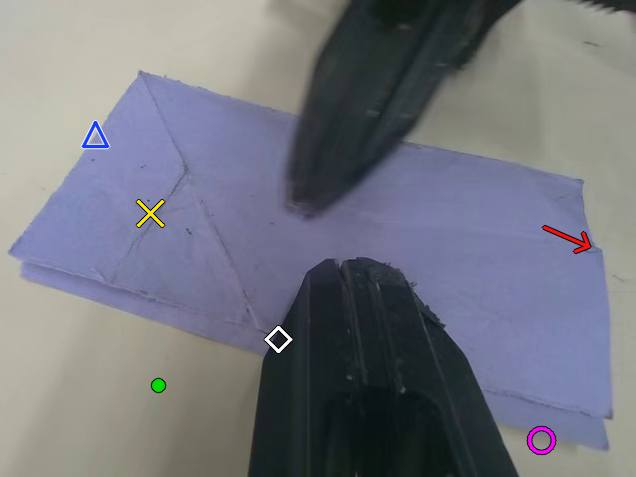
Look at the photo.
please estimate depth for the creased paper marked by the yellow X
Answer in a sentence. The picture puts the creased paper marked by the yellow X at a depth of 10.0 cm.
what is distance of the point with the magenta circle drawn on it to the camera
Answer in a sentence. Measured from the camera, the point with the magenta circle drawn on it is 8.2 cm away.
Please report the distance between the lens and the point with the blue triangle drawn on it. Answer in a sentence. The point with the blue triangle drawn on it is at a depth of 11.2 cm.
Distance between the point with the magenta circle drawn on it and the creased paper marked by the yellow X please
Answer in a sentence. distance from the point with the magenta circle drawn on it to the creased paper marked by the yellow X is roughly 10.4 cm
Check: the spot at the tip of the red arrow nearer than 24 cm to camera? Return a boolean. true
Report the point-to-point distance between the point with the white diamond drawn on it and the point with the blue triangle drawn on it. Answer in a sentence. A string stretched from the point with the white diamond drawn on it to the point with the blue triangle drawn on it would measure 8.4 cm.
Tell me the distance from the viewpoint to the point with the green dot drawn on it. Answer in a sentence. Measured from the camera, the point with the green dot drawn on it is 8.5 cm away.
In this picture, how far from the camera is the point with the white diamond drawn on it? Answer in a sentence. Seen from the camera, the point with the white diamond drawn on it lies at a depth of 7.5 cm.
